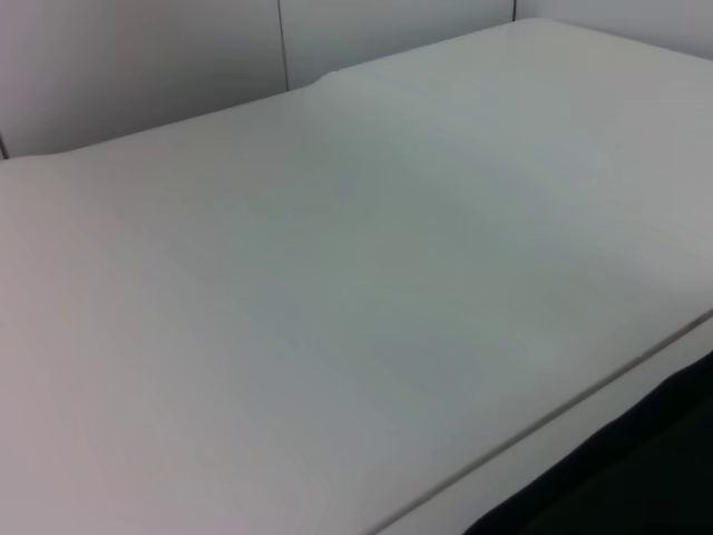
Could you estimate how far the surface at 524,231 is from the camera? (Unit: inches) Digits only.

21.4

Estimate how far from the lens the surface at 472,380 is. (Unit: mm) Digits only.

406

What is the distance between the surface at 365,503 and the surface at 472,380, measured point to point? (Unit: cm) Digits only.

10.5

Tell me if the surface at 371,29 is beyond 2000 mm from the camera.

No.

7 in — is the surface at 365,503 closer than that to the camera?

No.

